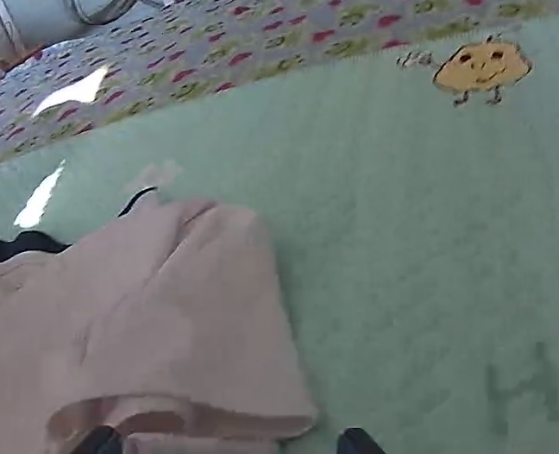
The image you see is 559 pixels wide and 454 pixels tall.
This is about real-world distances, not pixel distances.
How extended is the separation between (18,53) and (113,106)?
187.5cm

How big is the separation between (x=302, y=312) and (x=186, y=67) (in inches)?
21.48

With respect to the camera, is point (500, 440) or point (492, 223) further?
point (492, 223)

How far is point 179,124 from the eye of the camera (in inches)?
21.99

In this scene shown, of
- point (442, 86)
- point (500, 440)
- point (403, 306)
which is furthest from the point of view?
point (442, 86)

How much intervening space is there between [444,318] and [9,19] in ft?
8.07

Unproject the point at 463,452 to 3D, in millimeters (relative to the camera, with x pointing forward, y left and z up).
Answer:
(181, -57, -67)

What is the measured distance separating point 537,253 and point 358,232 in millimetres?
91

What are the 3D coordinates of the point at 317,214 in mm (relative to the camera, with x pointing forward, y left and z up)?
(338, -20, 7)

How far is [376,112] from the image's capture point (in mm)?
429

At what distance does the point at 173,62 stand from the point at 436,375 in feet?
2.19

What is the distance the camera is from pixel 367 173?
0.36 meters

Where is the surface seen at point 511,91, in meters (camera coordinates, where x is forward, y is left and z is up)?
(0.390, -0.149, 0.089)

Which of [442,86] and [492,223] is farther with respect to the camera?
[442,86]

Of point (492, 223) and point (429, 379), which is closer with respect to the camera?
point (429, 379)

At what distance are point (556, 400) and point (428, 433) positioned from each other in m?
0.04

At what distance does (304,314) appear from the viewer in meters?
0.27

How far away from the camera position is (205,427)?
0.19m

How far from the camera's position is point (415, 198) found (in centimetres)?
31.8

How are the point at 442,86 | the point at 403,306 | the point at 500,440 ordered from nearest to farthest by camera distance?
1. the point at 500,440
2. the point at 403,306
3. the point at 442,86

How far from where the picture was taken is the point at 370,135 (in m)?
0.40

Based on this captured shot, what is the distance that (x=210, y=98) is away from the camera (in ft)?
1.95

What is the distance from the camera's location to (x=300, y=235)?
1.074 ft
